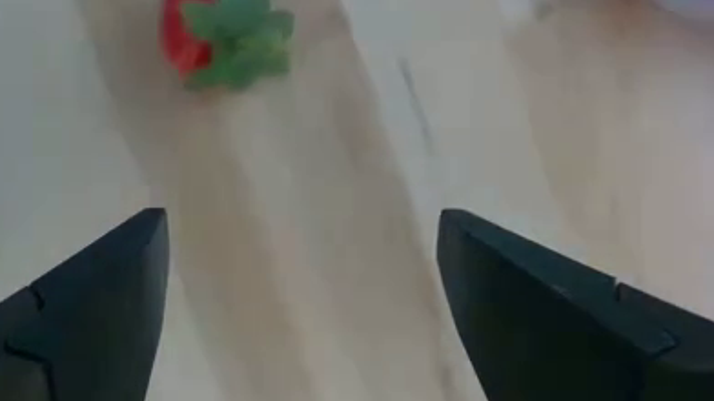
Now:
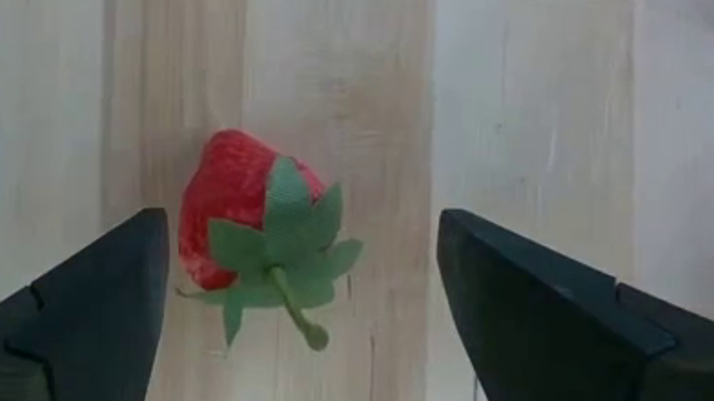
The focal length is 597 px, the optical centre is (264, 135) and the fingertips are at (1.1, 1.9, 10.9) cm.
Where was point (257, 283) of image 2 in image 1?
[228, 56]
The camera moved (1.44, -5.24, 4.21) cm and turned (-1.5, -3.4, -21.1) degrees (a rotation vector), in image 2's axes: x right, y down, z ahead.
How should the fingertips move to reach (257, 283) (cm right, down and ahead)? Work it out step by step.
Same point in image 1: (228, 56)
Lens distortion: small
Without the rotation = (228, 56) rotated by (1.5, 3.4, 21.1) degrees = (296, 39)
Parallax in y = 39 − 283 = -244 px
Pixels from centre = 39 − 135 = -96 px
Depth = (focal length × move down − pixels from centre × move ahead) ÷ parallax = (597 × (-5.24) − (-96) × 4.21) ÷ (-244) = (-3128.28 − (-404.16)) ÷ (-244) = -2724.12 ÷ (-244) = 11.2 cm
Right of the camera = (x − centre x) × depth ÷ focal length = (257 − 264) × 11.2 ÷ 597 = -0.1 cm
Down from the camera = (y − centre y) × depth ÷ focal length = (283 − 135) × 11.2 ÷ 597 = 2.8 cm
Offset = (right, down, depth) − fingertips = (-0.1, 2.8, 11.2) − (1.1, 1.9, 10.9) = (-1.2, 0.9, 0.3) cm
Between the fingers? yes
